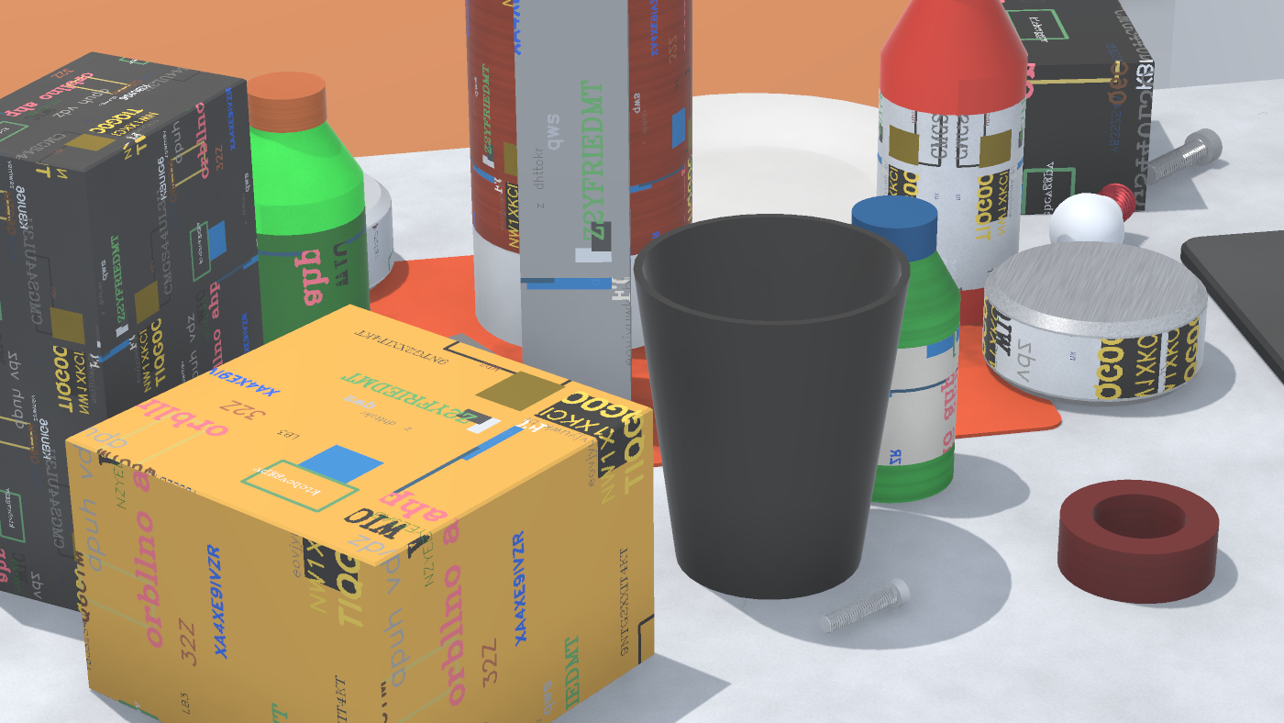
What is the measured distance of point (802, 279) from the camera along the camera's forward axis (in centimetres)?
107.6

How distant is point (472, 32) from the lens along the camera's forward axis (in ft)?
3.917

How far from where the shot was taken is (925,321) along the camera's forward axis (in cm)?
108.1

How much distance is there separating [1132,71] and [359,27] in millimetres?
559

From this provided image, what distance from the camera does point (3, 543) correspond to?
1.049 metres

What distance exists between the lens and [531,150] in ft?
3.670

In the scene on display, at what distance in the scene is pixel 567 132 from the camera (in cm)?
111.6

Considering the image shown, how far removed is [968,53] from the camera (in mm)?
1201

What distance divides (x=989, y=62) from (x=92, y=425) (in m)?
0.392

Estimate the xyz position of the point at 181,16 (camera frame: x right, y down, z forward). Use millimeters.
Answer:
(-254, -190, 1717)

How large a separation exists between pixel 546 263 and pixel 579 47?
85mm

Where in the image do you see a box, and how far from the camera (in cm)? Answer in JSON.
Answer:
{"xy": [365, 536], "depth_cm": 90.3}

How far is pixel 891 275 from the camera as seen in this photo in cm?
104.5

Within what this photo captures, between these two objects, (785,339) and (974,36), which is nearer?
(785,339)

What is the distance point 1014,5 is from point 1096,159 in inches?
3.57

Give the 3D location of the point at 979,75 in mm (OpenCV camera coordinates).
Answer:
(130, -110, 1201)

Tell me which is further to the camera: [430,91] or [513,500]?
[430,91]

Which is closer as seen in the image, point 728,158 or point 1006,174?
point 1006,174
